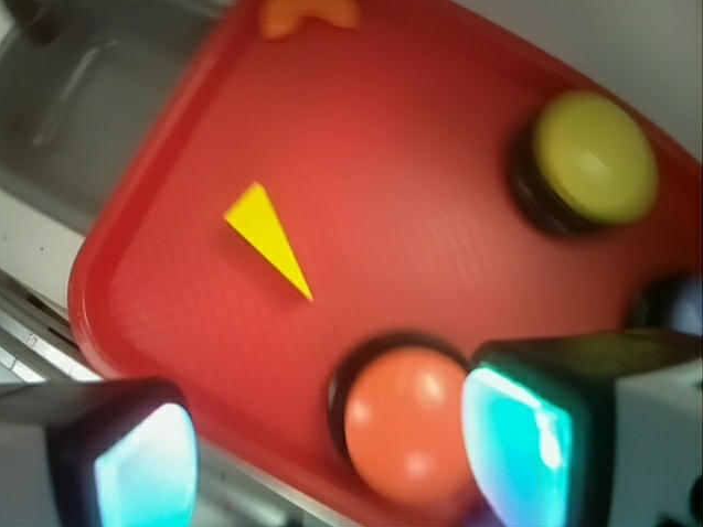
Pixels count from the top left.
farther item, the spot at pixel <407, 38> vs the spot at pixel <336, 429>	The spot at pixel <407, 38>.
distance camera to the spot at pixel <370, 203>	23.0 cm.
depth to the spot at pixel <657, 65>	22.4 cm.
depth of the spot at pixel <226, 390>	20.5 cm.
